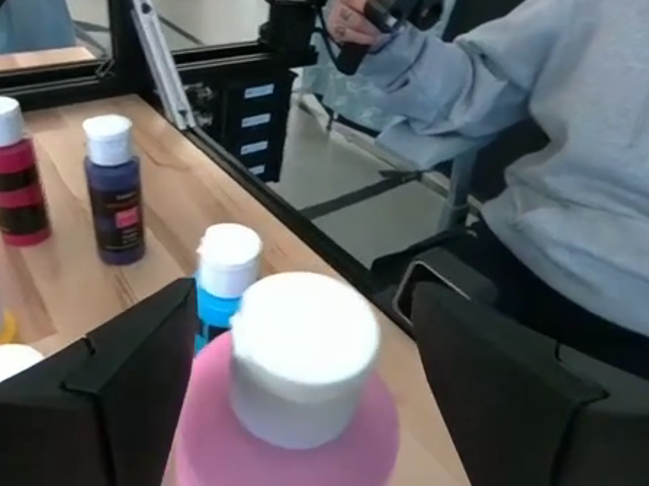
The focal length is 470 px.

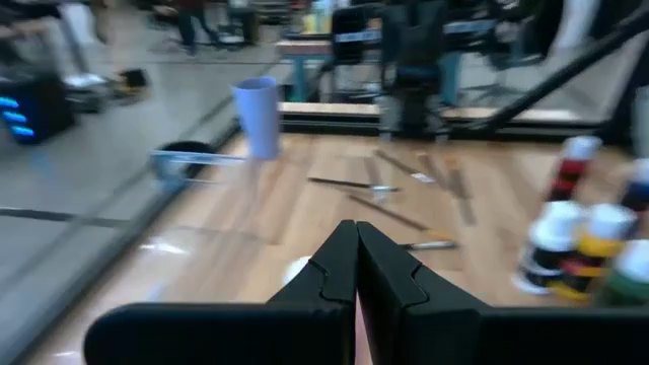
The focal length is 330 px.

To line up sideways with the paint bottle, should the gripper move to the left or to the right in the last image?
right
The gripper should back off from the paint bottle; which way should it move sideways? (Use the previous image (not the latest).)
right
